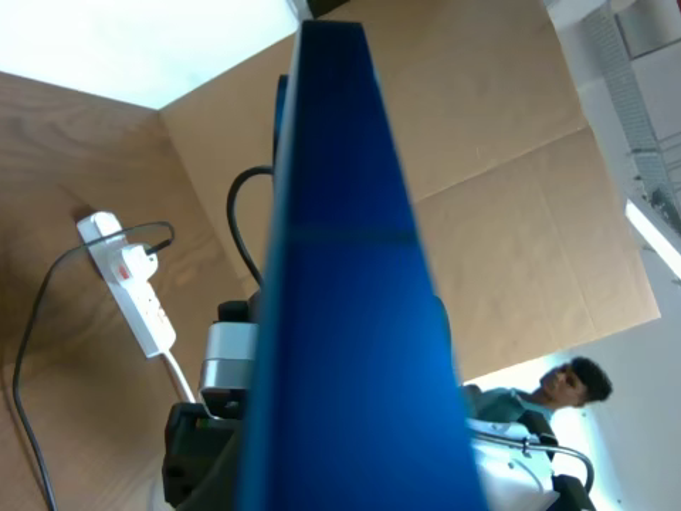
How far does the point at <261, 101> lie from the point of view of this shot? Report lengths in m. 0.944m
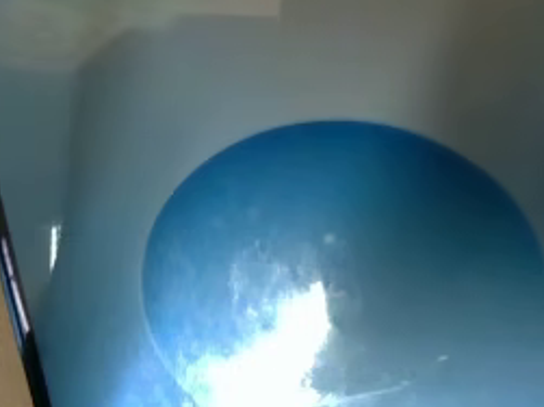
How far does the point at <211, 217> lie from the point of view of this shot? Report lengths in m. 0.073m
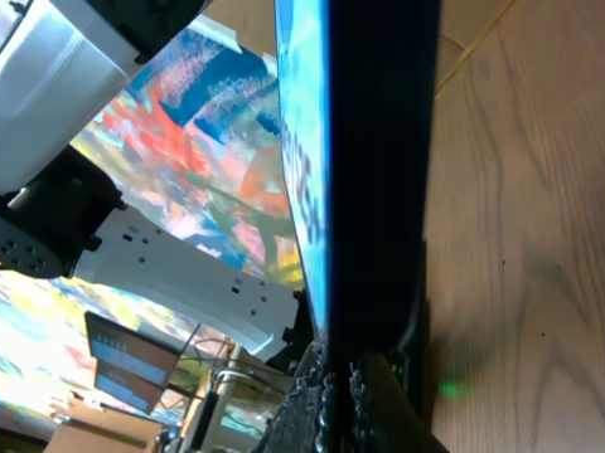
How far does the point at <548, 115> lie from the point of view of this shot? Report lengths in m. 0.427m
